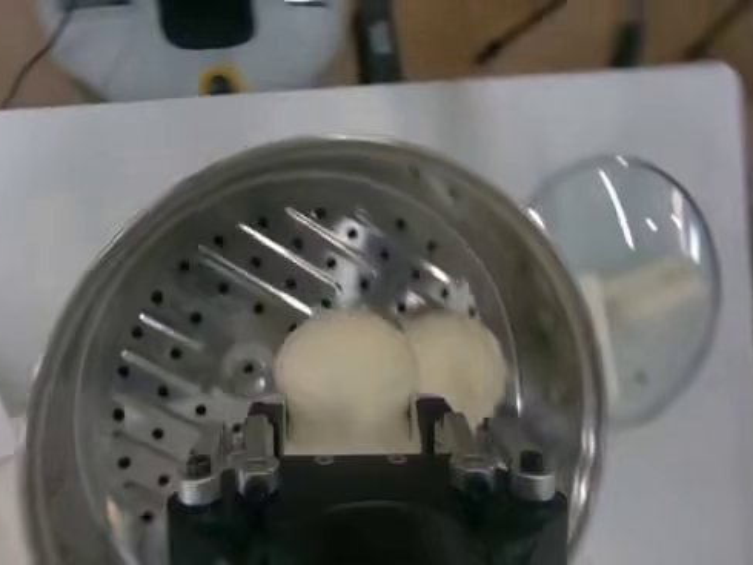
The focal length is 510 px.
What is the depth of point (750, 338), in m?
0.591
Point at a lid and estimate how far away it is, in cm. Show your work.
Position in the image: (620, 218)
Endpoints: (593, 159), (683, 388)
Size in pixels = sqrt((683 - 593)^2 + (388 - 159)^2) = 246 px
Actual size ≈ 27.5 cm
Distance = focal length * actual size / size in pixels = 510 * 27.5 / 246 = 57.0 cm
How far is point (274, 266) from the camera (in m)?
0.300
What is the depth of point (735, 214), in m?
0.580
